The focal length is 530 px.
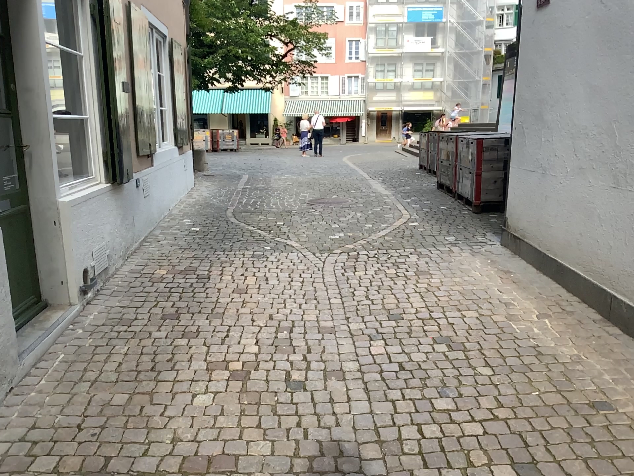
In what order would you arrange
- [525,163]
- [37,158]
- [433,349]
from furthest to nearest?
1. [525,163]
2. [37,158]
3. [433,349]

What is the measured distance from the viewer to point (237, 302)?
12.5ft

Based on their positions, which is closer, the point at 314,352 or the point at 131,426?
the point at 131,426

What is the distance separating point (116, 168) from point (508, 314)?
3.32 m

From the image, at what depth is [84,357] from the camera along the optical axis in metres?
2.94

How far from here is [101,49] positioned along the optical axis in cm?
416

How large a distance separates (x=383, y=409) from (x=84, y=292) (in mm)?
2370

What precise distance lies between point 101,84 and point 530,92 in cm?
355

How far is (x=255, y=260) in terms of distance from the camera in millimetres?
4805

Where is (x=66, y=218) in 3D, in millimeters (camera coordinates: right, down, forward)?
(-1589, -130, 3416)

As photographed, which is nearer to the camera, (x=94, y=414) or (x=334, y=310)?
(x=94, y=414)

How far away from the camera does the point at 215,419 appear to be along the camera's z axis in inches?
94.6

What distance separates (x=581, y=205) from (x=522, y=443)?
82.1 inches

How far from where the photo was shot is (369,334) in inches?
130

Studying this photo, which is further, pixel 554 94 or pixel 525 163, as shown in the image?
pixel 525 163

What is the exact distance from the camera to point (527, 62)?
4.57 metres

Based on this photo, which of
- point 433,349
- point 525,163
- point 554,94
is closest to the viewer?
point 433,349

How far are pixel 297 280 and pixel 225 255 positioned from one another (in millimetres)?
942

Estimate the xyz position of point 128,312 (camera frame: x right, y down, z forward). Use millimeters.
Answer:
(-1238, 501, 3562)

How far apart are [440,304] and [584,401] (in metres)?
1.33

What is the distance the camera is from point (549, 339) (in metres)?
3.12

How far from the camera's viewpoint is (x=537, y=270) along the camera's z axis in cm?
432

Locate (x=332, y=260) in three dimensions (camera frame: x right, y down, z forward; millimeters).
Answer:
(186, 204, 4859)
